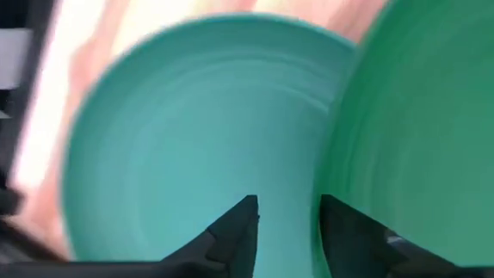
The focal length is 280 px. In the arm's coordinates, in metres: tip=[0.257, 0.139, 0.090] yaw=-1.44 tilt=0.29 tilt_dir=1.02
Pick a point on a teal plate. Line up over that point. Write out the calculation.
Teal plate: pixel (184, 172)
Going straight down, the gripper lands at: (306, 162)
Offset right in the image ≈ -0.085 m
Offset up in the image ≈ -0.010 m
Image right, in the arm's axes = (cos(yaw), sin(yaw)) = (cos(-1.44), sin(-1.44)) = (0.130, -0.991)
Image up, in the arm's axes = (-sin(yaw), cos(yaw)) = (0.991, 0.130)
Move = offset right × image right + offset up × image up = -0.085 × (0.130, -0.991) + (-0.010) × (0.991, 0.130) = (-0.021, 0.083) m
Target = tip + move = (0.257, 0.139) + (-0.021, 0.083) = (0.236, 0.222) m
Length of the move = √((-0.021)² + 0.083²) = 0.086 m
Lined up before moving (within 0.02 m)? 0.086 ≥ 0.02, so no
